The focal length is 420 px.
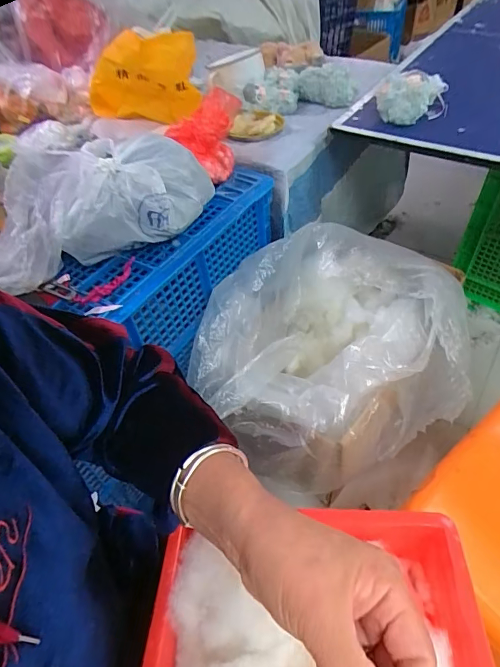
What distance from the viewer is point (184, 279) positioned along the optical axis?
0.68 m

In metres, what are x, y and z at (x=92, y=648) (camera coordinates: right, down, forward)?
(-0.112, 0.225, 0.300)

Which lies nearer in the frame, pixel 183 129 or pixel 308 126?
pixel 183 129

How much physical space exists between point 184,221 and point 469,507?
0.58 meters

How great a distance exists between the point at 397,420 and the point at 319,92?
71.6 centimetres

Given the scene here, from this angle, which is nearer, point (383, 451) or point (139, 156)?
point (139, 156)

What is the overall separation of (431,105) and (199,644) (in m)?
0.99

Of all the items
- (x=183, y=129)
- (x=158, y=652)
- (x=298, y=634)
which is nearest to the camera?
(x=298, y=634)

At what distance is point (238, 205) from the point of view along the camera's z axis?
72.9 centimetres

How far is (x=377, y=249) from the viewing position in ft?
2.67

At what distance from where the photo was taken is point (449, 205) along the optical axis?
5.164 feet

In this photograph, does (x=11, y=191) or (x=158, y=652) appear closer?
(x=158, y=652)

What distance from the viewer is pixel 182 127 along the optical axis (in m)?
0.72

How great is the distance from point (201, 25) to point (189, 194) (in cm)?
99.4

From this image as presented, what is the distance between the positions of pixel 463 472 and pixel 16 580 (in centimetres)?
59.0

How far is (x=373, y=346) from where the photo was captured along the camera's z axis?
0.73 meters

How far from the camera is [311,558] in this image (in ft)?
0.74

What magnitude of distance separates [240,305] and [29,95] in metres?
0.65

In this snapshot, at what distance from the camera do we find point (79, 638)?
279 millimetres

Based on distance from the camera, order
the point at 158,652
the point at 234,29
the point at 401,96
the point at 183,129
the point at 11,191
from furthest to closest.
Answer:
the point at 234,29
the point at 401,96
the point at 183,129
the point at 11,191
the point at 158,652

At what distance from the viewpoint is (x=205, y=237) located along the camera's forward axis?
68.7 cm

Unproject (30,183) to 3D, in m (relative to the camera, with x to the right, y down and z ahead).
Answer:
(-0.320, -0.218, 0.614)

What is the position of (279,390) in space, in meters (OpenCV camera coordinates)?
(0.052, 0.100, 0.736)
